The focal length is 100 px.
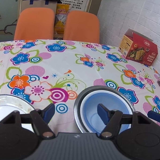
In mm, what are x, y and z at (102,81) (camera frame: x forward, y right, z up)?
(318, 71, -6)

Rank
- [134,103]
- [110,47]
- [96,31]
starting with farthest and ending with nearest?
1. [96,31]
2. [110,47]
3. [134,103]

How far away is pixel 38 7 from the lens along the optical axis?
66.0 cm

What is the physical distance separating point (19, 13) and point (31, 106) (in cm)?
136.2

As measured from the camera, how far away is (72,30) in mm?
856

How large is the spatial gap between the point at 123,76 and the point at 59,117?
292 mm

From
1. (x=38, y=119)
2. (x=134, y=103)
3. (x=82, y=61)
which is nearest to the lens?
(x=38, y=119)

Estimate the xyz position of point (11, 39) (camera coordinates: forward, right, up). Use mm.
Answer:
(1161, -1023, 609)

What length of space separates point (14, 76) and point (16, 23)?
1307 millimetres

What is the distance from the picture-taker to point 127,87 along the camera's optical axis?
12.99 inches

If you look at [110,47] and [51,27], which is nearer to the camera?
[110,47]

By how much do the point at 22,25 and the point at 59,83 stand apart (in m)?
0.777

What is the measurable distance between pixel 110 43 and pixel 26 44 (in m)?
0.876

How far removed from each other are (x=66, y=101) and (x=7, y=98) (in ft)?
0.455

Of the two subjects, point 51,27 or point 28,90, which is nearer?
point 28,90

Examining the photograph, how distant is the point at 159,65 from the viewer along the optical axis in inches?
19.65

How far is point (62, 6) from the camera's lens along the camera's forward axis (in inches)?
38.88

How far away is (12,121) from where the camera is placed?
0.074 m

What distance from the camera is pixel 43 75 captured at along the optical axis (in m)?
0.280

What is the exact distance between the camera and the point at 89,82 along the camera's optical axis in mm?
302

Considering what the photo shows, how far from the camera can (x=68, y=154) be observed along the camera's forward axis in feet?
0.139

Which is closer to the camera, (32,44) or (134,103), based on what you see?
(134,103)

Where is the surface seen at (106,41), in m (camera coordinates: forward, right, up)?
(1.061, 0.311, 0.438)
